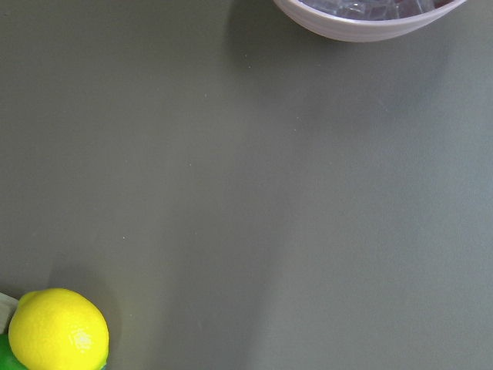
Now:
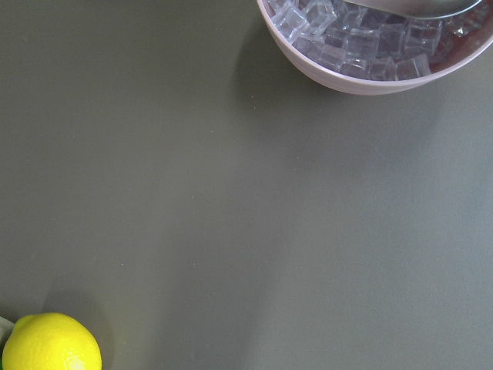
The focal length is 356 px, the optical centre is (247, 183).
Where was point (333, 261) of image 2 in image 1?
[339, 223]
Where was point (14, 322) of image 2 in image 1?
[18, 299]
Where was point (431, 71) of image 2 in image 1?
[436, 6]
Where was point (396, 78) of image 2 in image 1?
[397, 17]
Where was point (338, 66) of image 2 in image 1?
[334, 11]
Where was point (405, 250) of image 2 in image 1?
[415, 207]
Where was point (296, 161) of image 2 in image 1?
[296, 121]
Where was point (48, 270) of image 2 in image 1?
[49, 247]
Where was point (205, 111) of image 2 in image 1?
[198, 74]
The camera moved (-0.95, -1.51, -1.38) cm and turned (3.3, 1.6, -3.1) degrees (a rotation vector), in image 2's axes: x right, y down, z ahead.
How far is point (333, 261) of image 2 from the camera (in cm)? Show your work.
Match in image 1: (339, 223)
Lens distortion: small
Without the rotation = (339, 223) rotated by (-3.3, -1.6, 3.1) degrees = (326, 248)
Shift in y = 248 − 261 = -13 px
Pixels from centre = 248 − 183 = 65 px
Depth = (focal length × move down − pixels from centre × move ahead) / shift = (356 × (-1.51) − 65 × (-1.38)) / (-13) = (-537.56 − (-89.7)) / (-13) = -447.86 / (-13) = 34.5 cm
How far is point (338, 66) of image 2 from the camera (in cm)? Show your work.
Match in image 1: (334, 11)
Lens distortion: small
Without the rotation = (334, 11) rotated by (-3.3, -1.6, 3.1) degrees = (330, 41)
Shift in y = 41 − 66 = -25 px
Pixels from centre = 41 − 183 = -142 px
Depth = (focal length × move down − pixels from centre × move ahead) / shift = (356 × (-1.51) − (-142) × (-1.38)) / (-25) = (-537.56 − 195.96) / (-25) = -733.52 / (-25) = 29.3 cm
